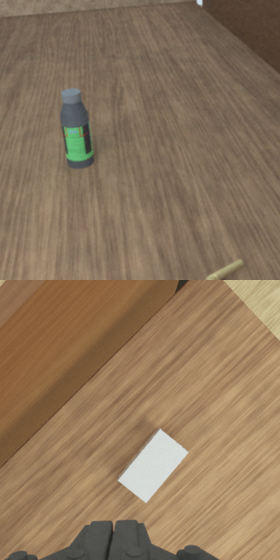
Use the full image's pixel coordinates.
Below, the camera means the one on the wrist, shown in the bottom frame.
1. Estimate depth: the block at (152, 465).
0.350 meters
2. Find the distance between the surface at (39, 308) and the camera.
0.215 meters
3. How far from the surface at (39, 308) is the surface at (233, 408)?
0.269 meters
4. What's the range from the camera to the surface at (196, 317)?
0.365 meters
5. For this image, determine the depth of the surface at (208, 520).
0.382 meters
